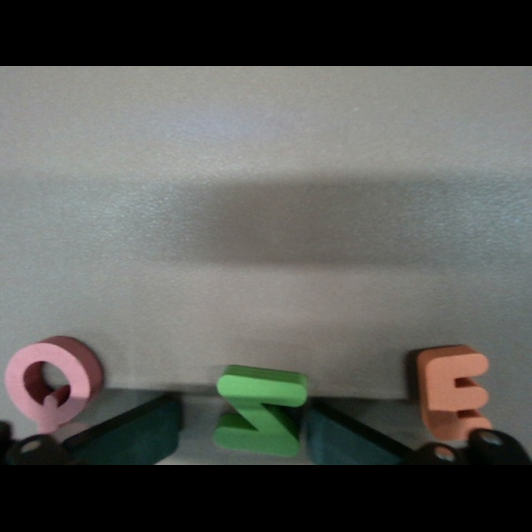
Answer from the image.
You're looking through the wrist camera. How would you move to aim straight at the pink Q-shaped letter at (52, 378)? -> left: 0.075 m and up: 0.023 m
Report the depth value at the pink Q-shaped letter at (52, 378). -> 0.126 m
